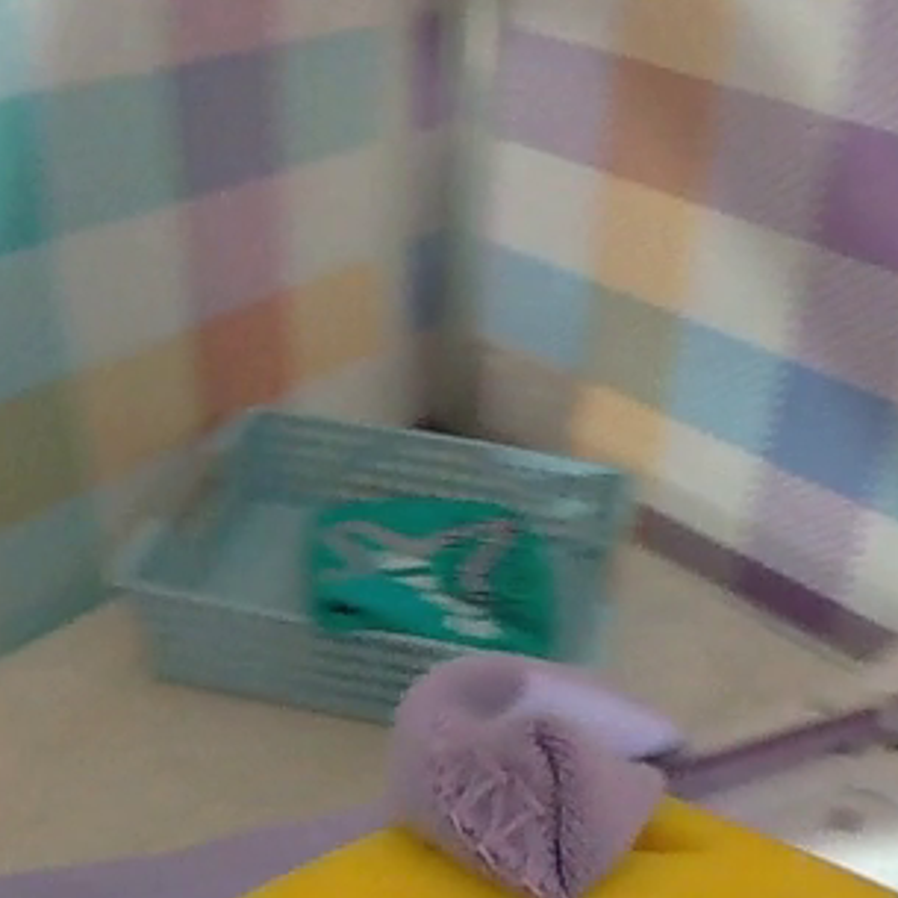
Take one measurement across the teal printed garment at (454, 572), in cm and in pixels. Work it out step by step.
Real size: about 16.7 cm
Edges: (310, 555), (553, 584)
Apparent size = sqrt((553 - 310)^2 + (584 - 555)^2) = 245 px
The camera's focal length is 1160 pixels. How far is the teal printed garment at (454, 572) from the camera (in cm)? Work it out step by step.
Depth = focal length * real size / apparent size = 1160 * 16.7 / 245 = 79.1 cm
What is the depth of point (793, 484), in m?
0.853
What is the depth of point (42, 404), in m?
0.704
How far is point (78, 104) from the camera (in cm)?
64.7
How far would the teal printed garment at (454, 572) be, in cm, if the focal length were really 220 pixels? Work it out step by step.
Depth = focal length * real size / apparent size = 220 * 16.7 / 245 = 15.0 cm
